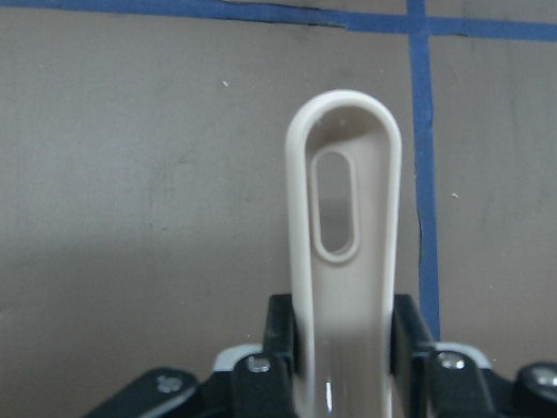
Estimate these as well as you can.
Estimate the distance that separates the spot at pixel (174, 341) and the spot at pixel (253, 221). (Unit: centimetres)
6.2 cm
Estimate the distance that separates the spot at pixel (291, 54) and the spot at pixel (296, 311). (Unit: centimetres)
13.8 cm
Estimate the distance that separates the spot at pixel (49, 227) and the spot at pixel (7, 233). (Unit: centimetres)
1.7 cm
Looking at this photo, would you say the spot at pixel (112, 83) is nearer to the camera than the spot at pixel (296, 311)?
no
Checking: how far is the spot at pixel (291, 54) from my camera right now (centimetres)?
23.6 cm
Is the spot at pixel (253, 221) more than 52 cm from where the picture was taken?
no
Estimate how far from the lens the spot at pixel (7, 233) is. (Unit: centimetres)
21.6 cm
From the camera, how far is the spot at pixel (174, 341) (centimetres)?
22.0 cm
